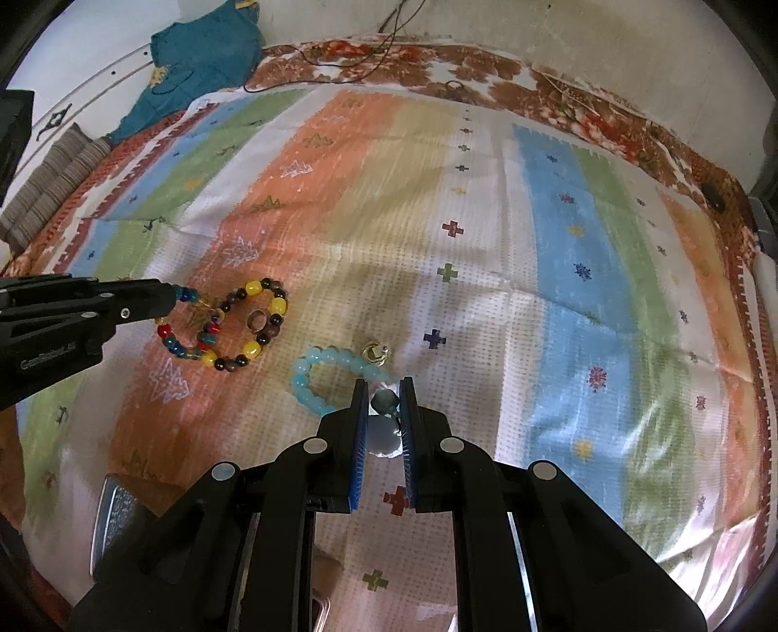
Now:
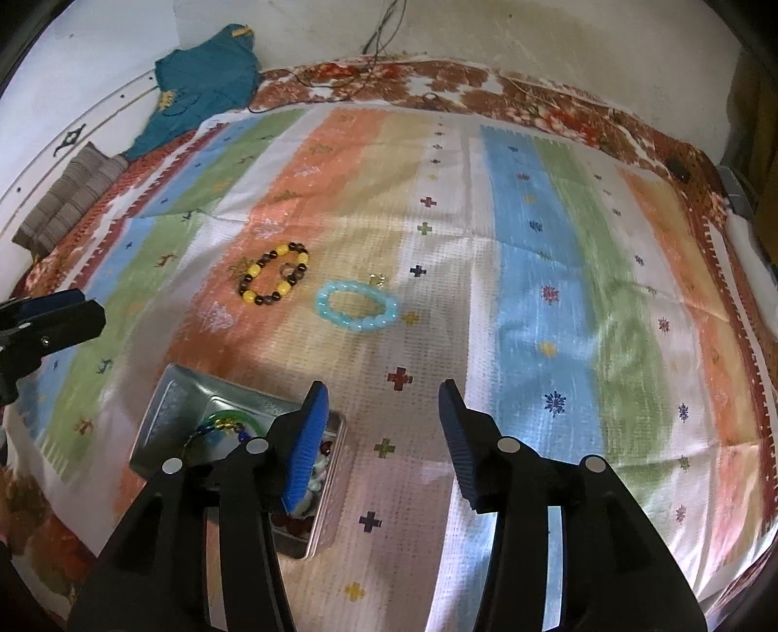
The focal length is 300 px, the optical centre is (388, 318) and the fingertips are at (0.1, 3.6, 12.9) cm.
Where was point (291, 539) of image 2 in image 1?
out of view
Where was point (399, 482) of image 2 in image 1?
[390, 617]
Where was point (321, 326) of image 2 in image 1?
[299, 415]
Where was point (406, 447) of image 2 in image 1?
[402, 584]
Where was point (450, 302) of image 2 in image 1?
[475, 392]
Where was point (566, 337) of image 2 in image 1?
[606, 432]
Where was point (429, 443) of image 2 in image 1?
[428, 583]
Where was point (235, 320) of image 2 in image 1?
[191, 389]
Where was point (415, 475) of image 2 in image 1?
[409, 613]
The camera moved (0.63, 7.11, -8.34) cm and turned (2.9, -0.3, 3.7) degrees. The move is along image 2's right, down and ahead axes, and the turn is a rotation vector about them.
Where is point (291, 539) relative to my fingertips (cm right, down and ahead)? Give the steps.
In image 1: out of view, so can't triangulate
Depth ≈ 16.3 cm
Right of the camera ≈ -6.9 cm
Down from the camera ≈ 15.9 cm
Offset = (right, down, depth) - fingertips = (-6.9, 15.9, 16.3) - (0.1, 3.6, 12.9) = (-7.0, 12.3, 3.4) cm
Between the fingers? no
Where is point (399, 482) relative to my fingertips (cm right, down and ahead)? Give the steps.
In image 1: (390, 617)
Lens distortion: too large to triangulate
Depth ≈ 18.7 cm
Right of the camera ≈ 0.8 cm
Down from the camera ≈ 11.5 cm
Offset = (right, down, depth) - fingertips = (0.8, 11.5, 18.7) - (0.1, 3.6, 12.9) = (0.7, 7.9, 5.8) cm
Between the fingers? no
